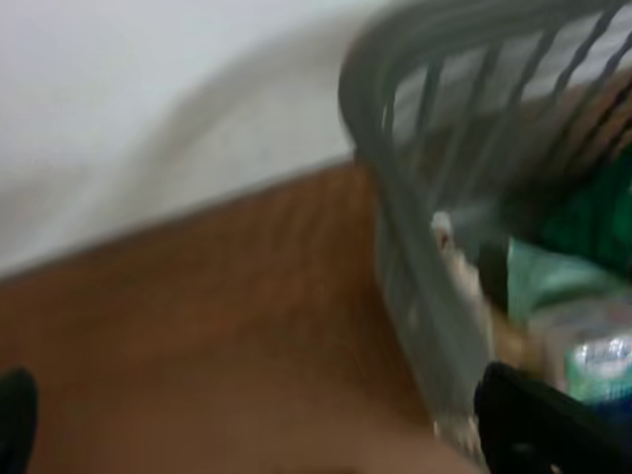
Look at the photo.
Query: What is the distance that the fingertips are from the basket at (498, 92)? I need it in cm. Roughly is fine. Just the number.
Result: 28
